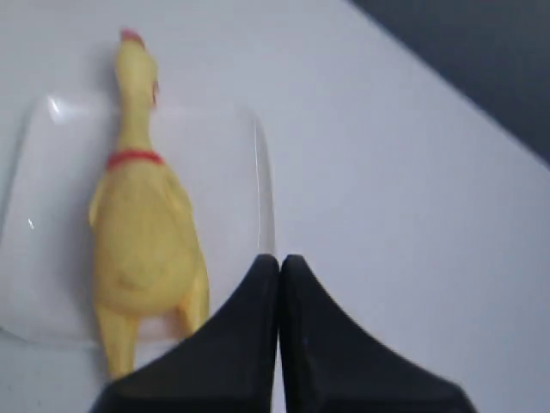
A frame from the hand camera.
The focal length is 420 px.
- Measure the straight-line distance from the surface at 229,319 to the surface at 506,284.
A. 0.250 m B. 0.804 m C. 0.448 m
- C. 0.448 m
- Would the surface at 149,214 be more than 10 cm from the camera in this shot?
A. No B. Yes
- B. Yes
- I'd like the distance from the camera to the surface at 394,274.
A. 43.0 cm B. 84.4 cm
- A. 43.0 cm
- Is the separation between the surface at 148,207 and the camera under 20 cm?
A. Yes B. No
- B. No
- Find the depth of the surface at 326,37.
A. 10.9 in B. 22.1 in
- B. 22.1 in
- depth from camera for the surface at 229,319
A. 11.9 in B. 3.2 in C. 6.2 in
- B. 3.2 in
